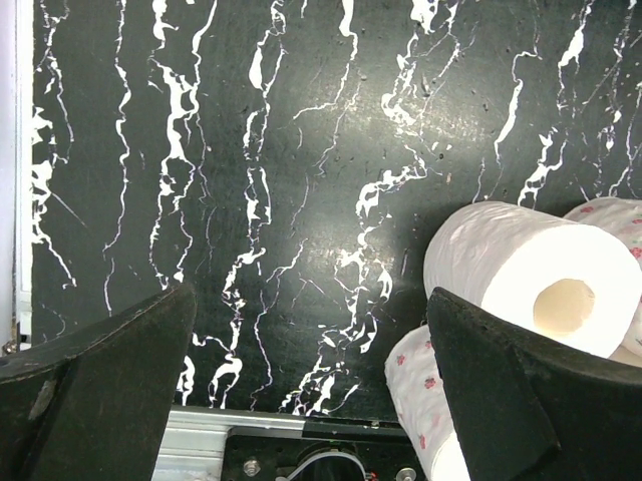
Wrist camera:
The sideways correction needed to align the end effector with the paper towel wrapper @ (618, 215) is nine inches right.
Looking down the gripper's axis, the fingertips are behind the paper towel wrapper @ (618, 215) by five inches.
